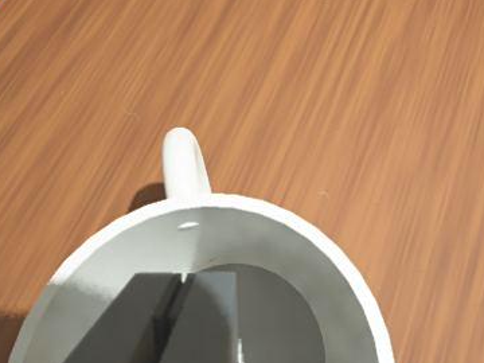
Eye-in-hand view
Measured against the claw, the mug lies right.
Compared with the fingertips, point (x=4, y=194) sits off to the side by 11 cm left.
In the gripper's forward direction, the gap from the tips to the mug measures 10 cm.
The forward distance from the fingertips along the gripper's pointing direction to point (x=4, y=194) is 12 cm.
